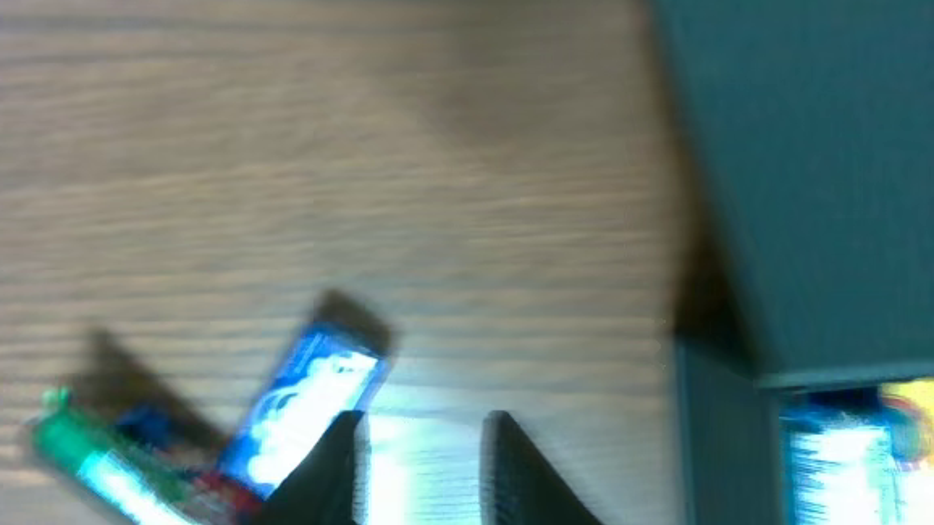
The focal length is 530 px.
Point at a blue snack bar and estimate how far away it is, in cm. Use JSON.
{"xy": [332, 370], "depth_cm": 22.4}
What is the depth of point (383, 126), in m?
0.241
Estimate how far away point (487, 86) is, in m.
0.238
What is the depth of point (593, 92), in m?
0.236
